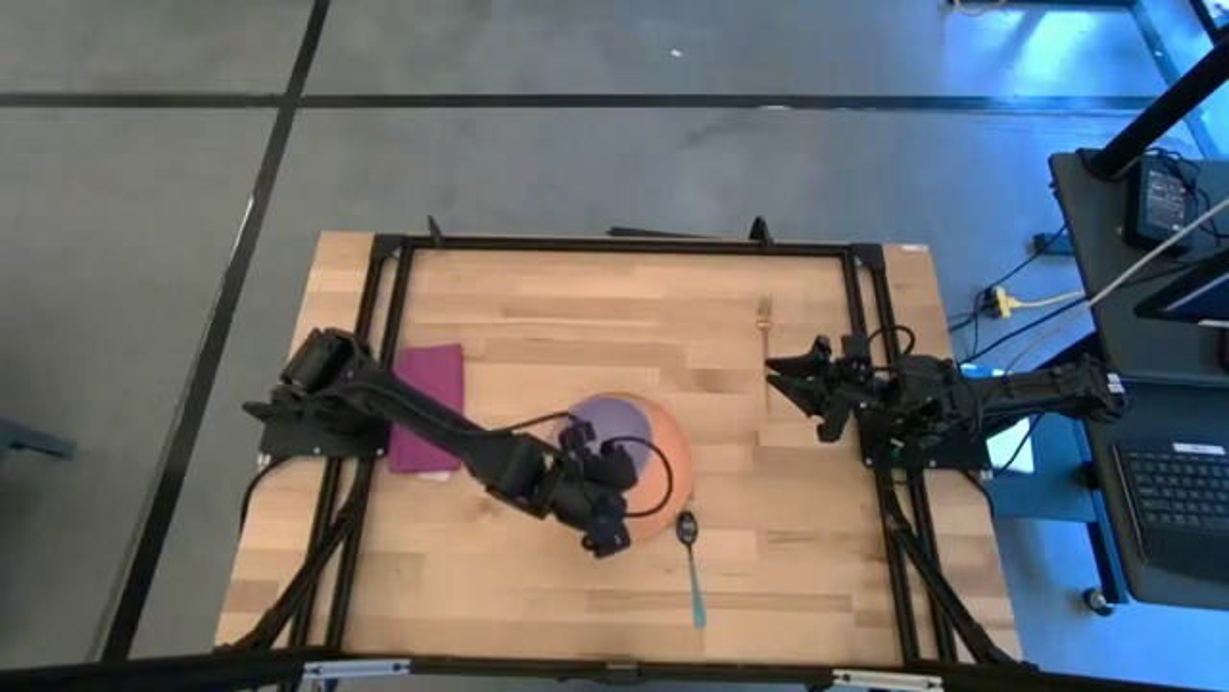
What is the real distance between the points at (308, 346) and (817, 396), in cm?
64.0
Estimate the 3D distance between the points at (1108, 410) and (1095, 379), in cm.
5.2
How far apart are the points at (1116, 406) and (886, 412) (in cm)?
33.2
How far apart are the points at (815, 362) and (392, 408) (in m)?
0.58
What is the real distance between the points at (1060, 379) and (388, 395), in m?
0.88
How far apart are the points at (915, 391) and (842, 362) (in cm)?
11.5
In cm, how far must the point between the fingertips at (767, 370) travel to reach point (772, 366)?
2.1
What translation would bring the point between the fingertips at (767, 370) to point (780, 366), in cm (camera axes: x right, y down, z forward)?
2.4, -0.5, 1.6
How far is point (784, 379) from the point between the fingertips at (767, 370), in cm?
3.4
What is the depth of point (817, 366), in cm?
89.8
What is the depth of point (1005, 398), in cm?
84.9
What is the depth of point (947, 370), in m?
0.79
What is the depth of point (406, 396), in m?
0.66
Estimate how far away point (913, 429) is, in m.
0.91
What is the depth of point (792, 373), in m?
0.90
